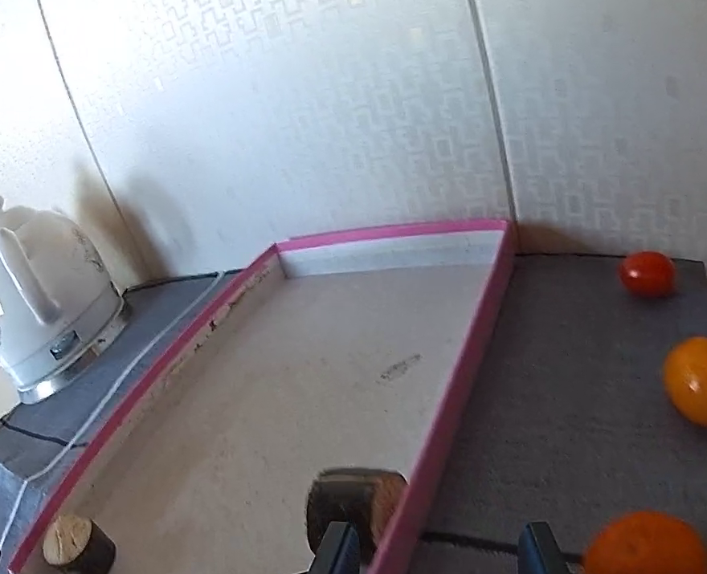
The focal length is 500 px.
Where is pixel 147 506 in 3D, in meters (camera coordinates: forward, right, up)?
(0.222, -0.111, -0.105)

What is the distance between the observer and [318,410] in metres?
0.242

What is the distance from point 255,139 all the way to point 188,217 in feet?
0.391

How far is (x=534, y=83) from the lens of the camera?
255 mm

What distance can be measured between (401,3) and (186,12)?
170 mm

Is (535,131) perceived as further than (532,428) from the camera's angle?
Yes

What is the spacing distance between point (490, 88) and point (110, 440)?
295mm

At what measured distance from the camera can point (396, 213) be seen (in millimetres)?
346

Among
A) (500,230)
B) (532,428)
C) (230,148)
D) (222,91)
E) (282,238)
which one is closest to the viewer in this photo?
(532,428)

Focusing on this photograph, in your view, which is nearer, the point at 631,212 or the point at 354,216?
the point at 631,212

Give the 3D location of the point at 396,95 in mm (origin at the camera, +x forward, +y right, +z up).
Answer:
(299, 23, 123)

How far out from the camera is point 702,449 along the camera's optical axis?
14.8cm

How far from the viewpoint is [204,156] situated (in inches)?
15.53

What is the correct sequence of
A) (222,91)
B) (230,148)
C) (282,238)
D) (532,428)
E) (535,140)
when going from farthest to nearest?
(282,238), (230,148), (222,91), (535,140), (532,428)

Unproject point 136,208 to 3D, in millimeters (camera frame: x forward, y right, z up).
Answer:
(470, -221, 89)

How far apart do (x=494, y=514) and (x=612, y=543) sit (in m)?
0.058

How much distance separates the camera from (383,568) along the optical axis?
13.0 cm

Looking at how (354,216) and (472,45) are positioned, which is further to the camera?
(354,216)

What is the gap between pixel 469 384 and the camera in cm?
21.3

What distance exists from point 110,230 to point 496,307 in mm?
436

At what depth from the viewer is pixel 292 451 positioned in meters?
0.223

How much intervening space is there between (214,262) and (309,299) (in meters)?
0.153

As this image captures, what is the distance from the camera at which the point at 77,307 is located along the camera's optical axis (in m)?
0.409
